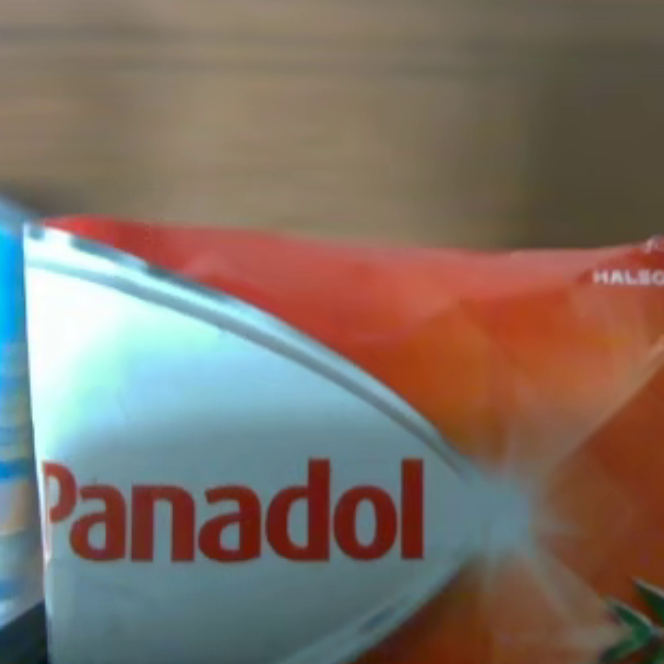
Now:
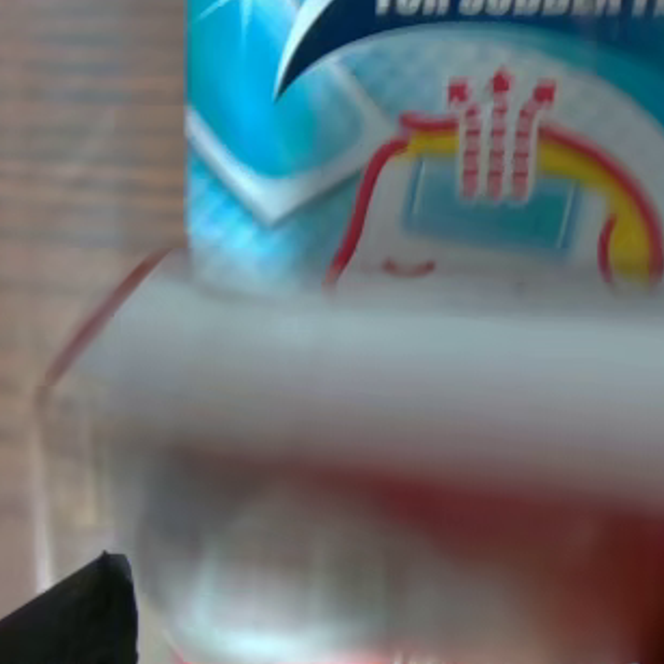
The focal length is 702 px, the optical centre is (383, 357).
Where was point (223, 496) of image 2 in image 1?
out of view
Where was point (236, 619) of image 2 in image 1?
out of view
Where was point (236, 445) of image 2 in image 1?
out of view
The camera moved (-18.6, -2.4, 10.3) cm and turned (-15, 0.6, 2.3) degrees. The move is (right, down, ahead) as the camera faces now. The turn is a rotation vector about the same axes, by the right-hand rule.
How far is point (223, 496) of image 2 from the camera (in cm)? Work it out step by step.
In image 1: out of view, so can't triangulate
Depth by eye ≈ 10.6 cm
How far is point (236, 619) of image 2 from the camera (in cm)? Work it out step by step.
In image 1: out of view, so can't triangulate
Depth by eye ≈ 10.8 cm
